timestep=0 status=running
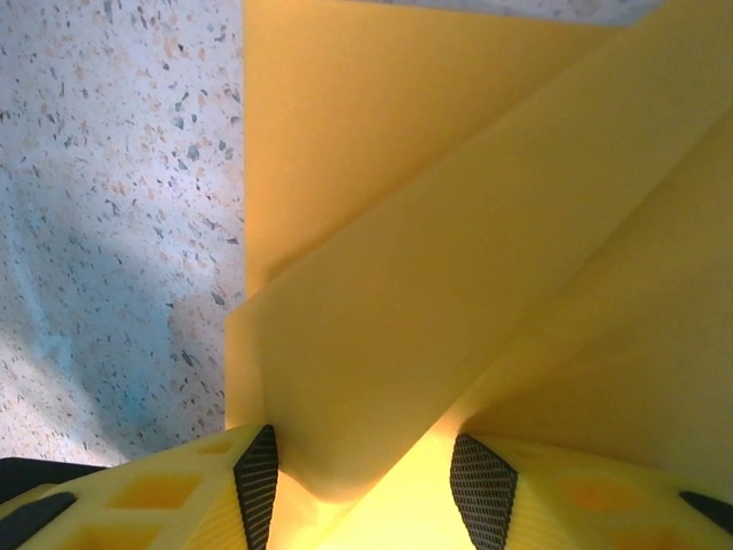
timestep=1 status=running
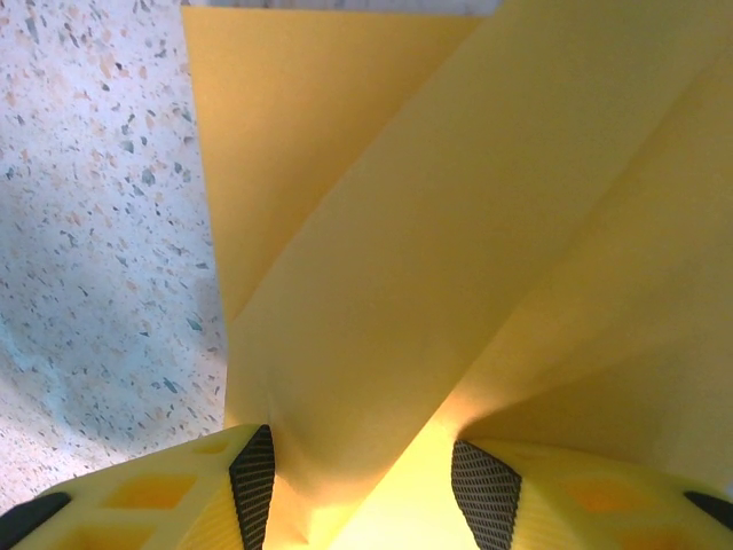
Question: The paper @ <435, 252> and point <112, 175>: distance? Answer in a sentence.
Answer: I get 6.5 cm.

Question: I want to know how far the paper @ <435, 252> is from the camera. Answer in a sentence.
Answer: The camera is 6.5 cm from the paper @ <435, 252>.

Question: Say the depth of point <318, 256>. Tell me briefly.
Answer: Close to 7.2 cm.

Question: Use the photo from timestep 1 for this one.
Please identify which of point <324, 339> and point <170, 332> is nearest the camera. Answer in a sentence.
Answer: The nearer one is point <324, 339>.

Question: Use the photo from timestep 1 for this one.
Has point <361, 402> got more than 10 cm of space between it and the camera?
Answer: No.

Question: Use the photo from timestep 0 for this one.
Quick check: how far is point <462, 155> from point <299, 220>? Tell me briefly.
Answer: About 3.6 cm apart.

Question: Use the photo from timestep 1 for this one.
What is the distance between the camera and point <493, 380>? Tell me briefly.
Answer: Around 7.2 cm.

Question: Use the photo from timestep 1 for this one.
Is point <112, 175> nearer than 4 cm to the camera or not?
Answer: No.

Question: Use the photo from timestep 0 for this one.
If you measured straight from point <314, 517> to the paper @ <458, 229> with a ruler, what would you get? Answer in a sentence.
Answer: The distance is about 7.8 cm.

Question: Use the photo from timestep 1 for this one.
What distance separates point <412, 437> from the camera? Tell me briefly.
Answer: Depth: 8.3 cm.

